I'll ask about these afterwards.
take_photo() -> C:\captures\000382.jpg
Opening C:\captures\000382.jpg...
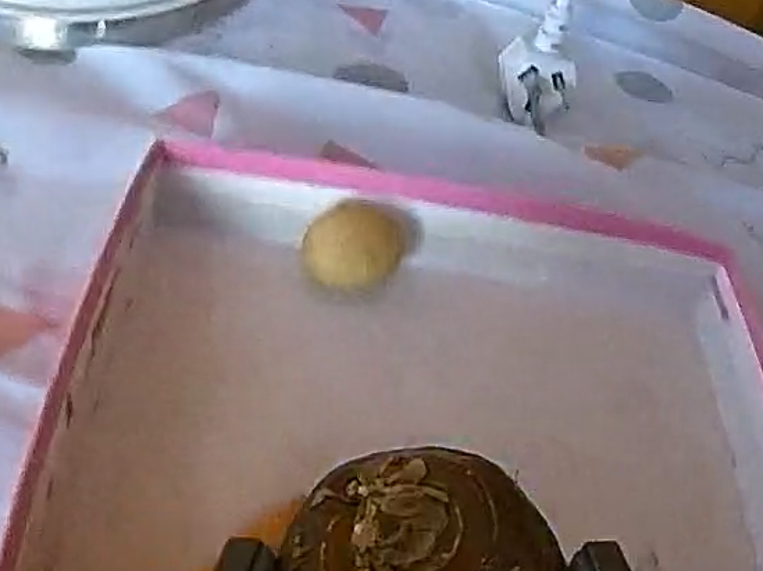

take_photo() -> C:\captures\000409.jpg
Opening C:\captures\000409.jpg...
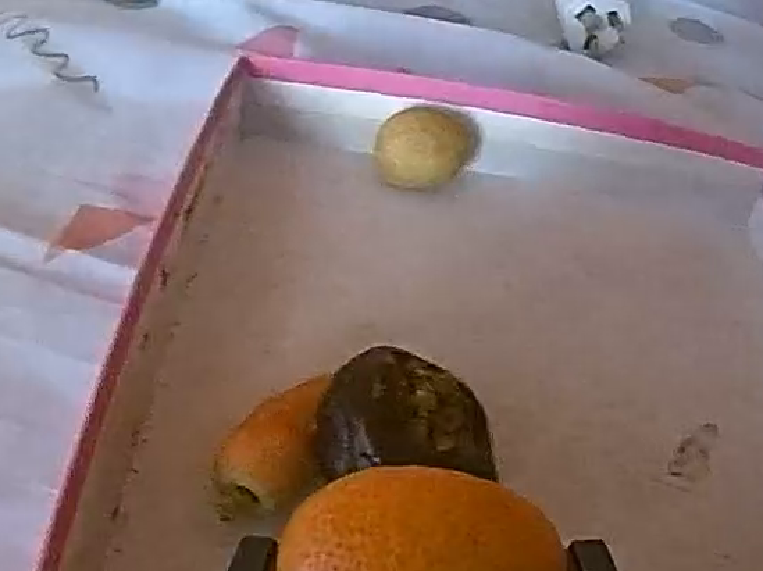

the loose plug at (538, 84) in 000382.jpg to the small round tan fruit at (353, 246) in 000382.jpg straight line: 0.149 metres
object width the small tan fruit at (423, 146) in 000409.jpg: 0.035 metres
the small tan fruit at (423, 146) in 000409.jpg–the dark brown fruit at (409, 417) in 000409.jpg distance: 0.114 metres
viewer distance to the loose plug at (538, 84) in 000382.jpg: 0.346 metres
